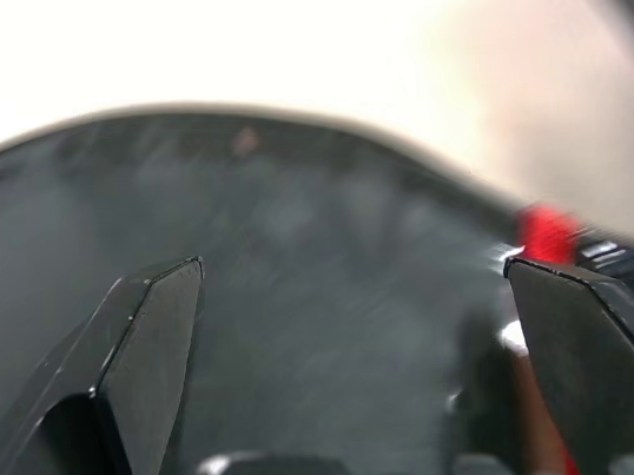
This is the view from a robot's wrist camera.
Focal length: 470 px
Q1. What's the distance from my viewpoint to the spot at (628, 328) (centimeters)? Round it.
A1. About 7 centimetres

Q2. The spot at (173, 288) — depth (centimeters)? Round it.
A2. About 9 centimetres

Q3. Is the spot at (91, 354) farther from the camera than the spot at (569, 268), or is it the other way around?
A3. The spot at (569, 268)

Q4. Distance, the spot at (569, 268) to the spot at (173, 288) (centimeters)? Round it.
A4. About 7 centimetres

